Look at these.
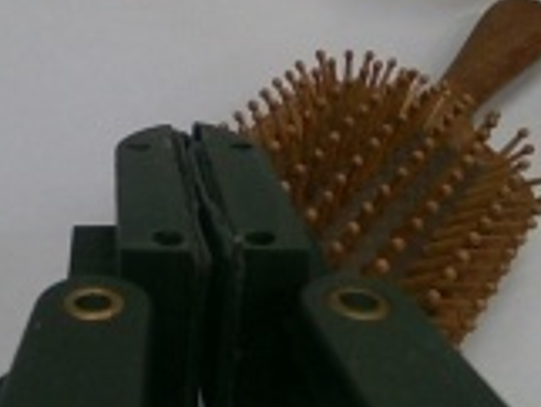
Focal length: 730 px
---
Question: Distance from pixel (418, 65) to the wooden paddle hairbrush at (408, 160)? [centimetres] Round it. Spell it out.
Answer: Twelve centimetres.

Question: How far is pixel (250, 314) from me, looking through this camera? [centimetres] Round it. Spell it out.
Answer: Eight centimetres.

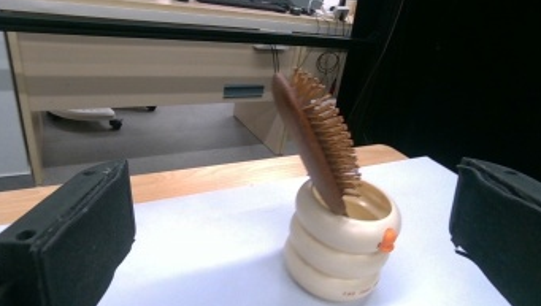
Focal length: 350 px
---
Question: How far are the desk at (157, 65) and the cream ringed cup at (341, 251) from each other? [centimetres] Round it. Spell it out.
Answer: One hundred twenty-eight centimetres.

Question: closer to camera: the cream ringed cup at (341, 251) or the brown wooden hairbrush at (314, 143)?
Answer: The brown wooden hairbrush.

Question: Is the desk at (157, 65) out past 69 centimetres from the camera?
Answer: Yes.

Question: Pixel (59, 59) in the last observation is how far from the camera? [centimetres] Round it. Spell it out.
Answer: One hundred twenty centimetres.

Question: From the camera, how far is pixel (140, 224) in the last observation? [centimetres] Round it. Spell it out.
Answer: Forty centimetres.

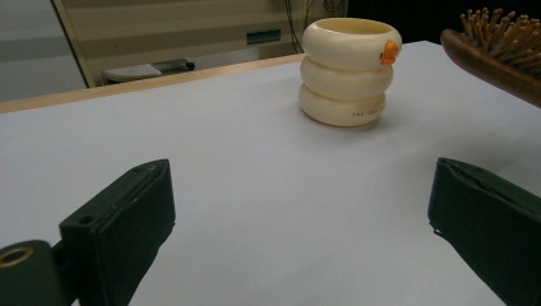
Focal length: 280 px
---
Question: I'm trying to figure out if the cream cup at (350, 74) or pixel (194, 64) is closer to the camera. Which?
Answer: The cream cup at (350, 74).

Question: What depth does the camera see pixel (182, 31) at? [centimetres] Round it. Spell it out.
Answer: One hundred thirty-four centimetres.

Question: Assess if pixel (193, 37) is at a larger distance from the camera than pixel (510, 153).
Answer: Yes.

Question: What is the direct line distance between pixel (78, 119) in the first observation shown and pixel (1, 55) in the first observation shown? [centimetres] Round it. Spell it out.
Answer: Five centimetres.

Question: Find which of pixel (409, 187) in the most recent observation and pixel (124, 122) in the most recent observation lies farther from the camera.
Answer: Pixel (124, 122) in the most recent observation.

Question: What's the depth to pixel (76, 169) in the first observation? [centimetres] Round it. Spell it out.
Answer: Twenty-three centimetres.

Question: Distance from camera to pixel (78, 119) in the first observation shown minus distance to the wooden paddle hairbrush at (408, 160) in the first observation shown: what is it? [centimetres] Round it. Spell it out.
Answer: Four centimetres.

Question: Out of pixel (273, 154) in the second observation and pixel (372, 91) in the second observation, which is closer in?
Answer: Pixel (372, 91) in the second observation.

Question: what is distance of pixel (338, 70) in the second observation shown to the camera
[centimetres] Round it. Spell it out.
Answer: One hundred eighty-four centimetres.

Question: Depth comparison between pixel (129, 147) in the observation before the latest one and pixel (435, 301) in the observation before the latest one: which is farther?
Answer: Pixel (129, 147) in the observation before the latest one.

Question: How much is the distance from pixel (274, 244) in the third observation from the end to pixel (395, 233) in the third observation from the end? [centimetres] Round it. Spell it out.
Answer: Eleven centimetres.

